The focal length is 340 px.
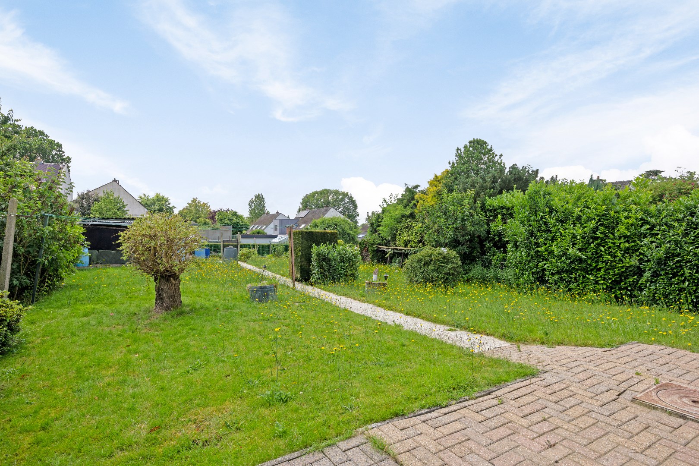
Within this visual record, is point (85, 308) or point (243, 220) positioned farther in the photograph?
point (243, 220)

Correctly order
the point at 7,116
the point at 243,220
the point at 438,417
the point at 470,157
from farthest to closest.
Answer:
the point at 243,220 → the point at 7,116 → the point at 470,157 → the point at 438,417

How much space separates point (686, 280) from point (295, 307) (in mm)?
8276

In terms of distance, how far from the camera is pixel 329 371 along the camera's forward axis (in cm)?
424

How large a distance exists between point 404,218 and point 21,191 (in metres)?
15.2

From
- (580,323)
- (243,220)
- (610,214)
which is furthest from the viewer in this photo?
(243,220)

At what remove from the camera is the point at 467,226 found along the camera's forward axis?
12.3 metres

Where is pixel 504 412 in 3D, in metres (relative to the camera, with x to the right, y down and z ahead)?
(1.44, 1.67, 3.12)

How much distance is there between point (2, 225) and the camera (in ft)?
21.3

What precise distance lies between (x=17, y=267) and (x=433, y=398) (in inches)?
331

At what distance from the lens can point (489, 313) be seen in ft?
22.9

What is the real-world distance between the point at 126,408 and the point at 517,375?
4.28m

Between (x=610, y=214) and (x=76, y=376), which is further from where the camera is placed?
(x=610, y=214)

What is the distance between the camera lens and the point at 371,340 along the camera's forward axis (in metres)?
5.48

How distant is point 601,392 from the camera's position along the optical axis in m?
3.47

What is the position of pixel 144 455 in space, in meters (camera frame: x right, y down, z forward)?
(-1.64, 1.78, 2.69)

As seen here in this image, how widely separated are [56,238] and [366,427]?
8.56m

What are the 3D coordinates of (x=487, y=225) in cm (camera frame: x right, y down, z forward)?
(510, -26, 1239)

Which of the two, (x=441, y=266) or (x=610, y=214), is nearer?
(x=610, y=214)

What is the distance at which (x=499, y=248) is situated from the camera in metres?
12.4

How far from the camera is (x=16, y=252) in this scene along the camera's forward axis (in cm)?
677

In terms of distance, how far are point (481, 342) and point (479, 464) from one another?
331 centimetres

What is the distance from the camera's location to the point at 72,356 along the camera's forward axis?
15.4ft
